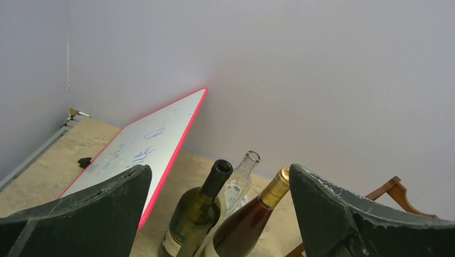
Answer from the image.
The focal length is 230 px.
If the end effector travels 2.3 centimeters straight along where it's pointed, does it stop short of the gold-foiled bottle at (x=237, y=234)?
yep
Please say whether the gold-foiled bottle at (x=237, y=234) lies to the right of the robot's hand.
yep
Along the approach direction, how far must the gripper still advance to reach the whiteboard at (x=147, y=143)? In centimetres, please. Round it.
~21 centimeters
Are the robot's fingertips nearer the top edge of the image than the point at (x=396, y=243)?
yep
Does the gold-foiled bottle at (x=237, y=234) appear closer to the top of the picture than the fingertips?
nope
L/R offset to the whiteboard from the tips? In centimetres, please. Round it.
left by 16 centimeters
